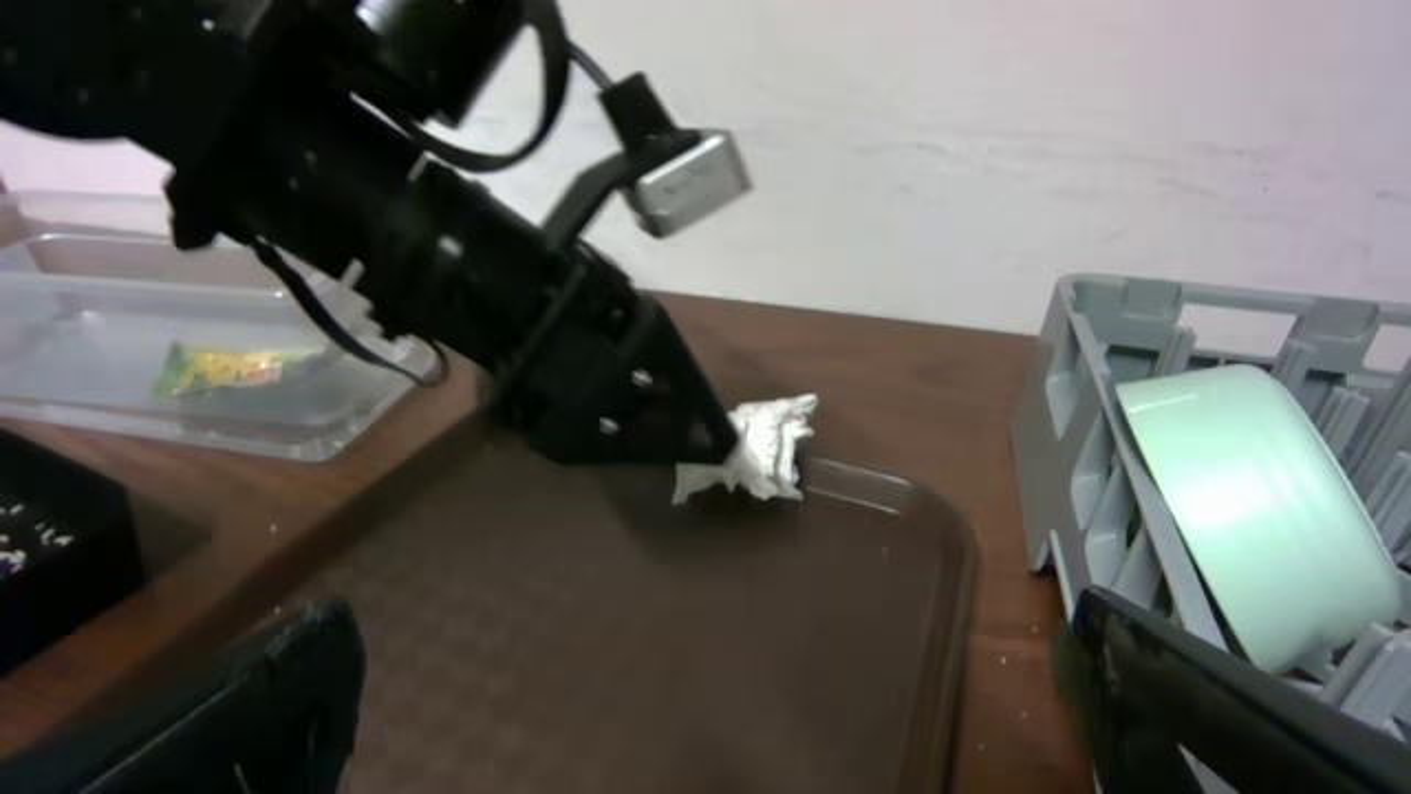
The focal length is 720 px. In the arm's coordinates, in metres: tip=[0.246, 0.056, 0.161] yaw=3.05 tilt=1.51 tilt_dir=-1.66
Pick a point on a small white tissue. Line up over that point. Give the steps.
Small white tissue: at (772, 422)
Spot straight below the gripper: below the image
Error right in the image ≈ 0.034 m
Error up in the image ≈ 0.259 m
Image right, in the arm's axes = (cos(yaw), sin(yaw)) = (cos(3.05), sin(3.05)) = (-0.996, 0.091)
Image up, in the arm's axes = (-sin(yaw), cos(yaw)) = (-0.091, -0.996)
Move = error right × image right + error up × image up = 0.034 × (-0.996, 0.091) + 0.259 × (-0.091, -0.996) = (-0.057, -0.255) m
Goal = tip + move = (0.246, 0.056) + (-0.057, -0.255) = (0.189, -0.199) m
Length of the move = √((-0.057)² + (-0.255)²) = 0.261 m
Lined up before the move (within 0.02 m)? 0.261 ≥ 0.02, so no
